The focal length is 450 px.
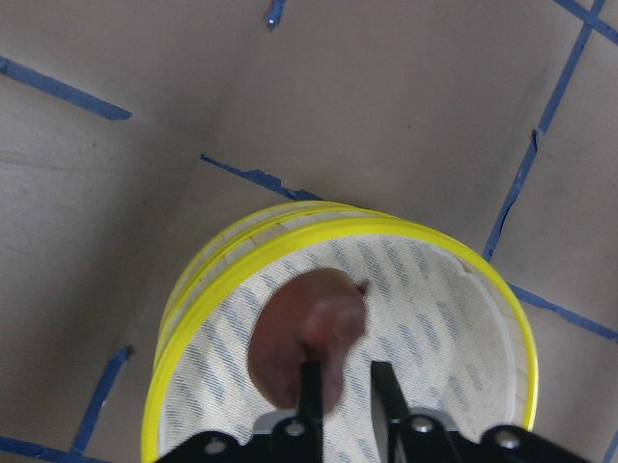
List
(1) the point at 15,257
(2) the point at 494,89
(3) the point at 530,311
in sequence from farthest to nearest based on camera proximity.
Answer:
(3) the point at 530,311, (2) the point at 494,89, (1) the point at 15,257

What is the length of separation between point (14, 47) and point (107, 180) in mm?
97

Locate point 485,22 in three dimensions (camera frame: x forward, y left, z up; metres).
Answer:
(0.354, -0.138, 0.167)

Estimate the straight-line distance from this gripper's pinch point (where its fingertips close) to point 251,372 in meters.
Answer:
0.053

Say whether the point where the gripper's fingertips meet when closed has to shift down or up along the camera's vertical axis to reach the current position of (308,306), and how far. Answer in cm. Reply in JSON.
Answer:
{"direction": "up", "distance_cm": 2.6}

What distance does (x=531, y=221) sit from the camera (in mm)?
390

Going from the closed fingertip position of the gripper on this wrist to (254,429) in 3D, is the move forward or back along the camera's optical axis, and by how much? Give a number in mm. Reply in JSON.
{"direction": "back", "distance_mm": 40}

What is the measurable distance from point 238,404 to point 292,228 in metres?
0.104

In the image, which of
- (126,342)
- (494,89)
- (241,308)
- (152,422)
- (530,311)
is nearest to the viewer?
(152,422)

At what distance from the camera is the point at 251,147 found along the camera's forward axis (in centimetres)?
32.1

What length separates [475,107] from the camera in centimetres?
36.2

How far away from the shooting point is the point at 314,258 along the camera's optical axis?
0.249 meters

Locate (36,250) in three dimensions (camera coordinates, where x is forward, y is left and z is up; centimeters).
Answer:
(29.4, 18.1, -1.1)

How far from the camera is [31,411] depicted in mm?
306

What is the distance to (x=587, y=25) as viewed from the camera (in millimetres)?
379

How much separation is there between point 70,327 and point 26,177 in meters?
0.104

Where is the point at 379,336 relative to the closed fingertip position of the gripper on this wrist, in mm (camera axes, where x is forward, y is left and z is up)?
(112, -28, -5)

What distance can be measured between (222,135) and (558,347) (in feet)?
1.165

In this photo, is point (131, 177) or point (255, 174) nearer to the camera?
point (131, 177)

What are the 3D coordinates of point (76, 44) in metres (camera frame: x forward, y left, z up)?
(0.285, 0.150, 0.120)

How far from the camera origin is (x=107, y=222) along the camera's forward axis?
303 millimetres

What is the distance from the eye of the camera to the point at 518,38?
1.192ft

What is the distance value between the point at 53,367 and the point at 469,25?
398 mm

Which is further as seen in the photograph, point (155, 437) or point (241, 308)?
point (241, 308)

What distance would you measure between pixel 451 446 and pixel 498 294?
17.7 cm

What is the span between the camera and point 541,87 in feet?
1.230

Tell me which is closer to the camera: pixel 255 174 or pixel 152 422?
pixel 152 422
